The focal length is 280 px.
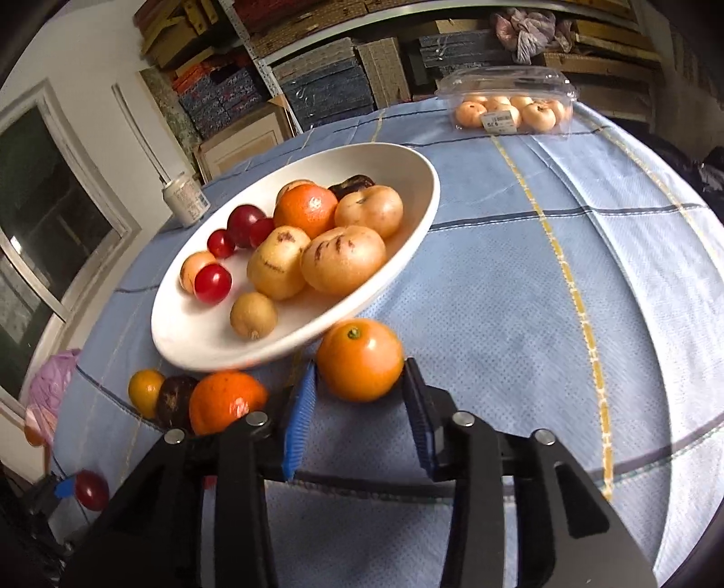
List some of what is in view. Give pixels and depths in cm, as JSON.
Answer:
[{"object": "orange", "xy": [360, 360], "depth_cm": 10.4}]

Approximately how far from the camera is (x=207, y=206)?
0.425 metres

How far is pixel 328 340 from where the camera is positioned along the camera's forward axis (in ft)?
0.371

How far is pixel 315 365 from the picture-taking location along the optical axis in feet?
0.386

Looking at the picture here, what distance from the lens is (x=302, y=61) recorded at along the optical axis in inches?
35.59

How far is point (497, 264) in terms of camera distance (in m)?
0.147

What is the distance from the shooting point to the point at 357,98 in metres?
1.029

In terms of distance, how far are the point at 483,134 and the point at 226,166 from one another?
1405mm

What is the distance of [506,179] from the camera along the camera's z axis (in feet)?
0.637

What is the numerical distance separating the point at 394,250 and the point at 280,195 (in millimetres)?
119

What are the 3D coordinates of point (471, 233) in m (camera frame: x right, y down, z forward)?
(0.075, -0.043, 0.170)

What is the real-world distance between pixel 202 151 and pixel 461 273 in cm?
164.7

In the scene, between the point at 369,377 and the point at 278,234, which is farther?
the point at 278,234

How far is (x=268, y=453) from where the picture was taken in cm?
6.5

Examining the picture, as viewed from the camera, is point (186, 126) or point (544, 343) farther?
point (186, 126)

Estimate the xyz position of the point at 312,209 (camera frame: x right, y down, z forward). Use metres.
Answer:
(-0.029, -0.057, 0.173)

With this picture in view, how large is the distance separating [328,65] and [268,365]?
1.312 m
